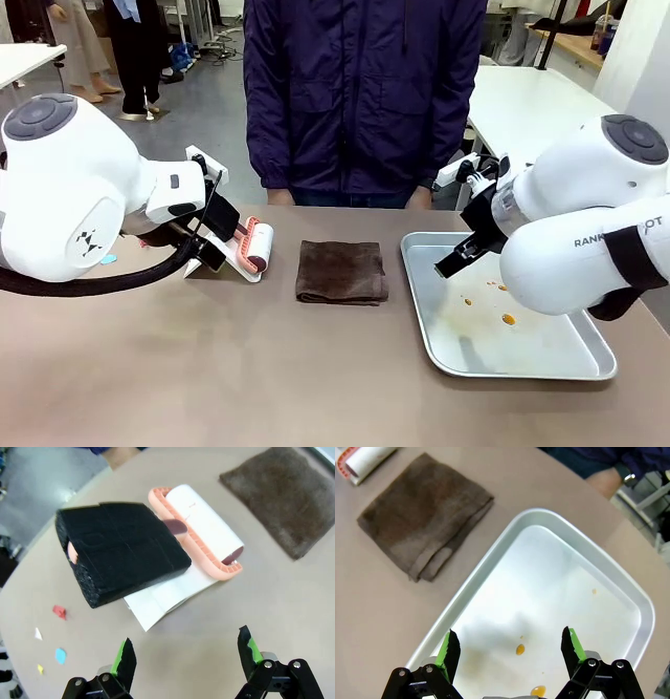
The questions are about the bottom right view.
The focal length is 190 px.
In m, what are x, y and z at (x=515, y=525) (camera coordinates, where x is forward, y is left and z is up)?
(0.248, -0.017, 0.067)

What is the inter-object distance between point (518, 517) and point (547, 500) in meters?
0.080

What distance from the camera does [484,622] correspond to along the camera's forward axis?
24.1 centimetres

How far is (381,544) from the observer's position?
23.2 cm

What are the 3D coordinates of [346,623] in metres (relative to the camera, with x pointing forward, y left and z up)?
(0.216, 0.237, -0.070)

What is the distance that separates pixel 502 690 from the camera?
229mm

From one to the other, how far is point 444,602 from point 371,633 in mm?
122

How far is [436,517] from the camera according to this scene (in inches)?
9.61

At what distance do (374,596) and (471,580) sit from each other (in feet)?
0.479

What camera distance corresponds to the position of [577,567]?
0.272 metres

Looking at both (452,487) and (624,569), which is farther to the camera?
(624,569)

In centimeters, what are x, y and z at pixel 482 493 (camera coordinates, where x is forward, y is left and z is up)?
(25.6, 2.8, 11.9)

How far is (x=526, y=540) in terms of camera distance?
267mm

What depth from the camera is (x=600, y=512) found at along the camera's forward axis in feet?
0.983

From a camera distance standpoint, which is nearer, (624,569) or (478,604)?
(478,604)

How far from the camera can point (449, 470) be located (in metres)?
0.262

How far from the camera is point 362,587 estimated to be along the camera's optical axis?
8.98 inches

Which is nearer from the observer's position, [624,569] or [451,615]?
[451,615]

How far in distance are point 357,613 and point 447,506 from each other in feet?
0.668

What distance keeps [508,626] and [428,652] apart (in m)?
0.108

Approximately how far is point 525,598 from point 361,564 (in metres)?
0.250
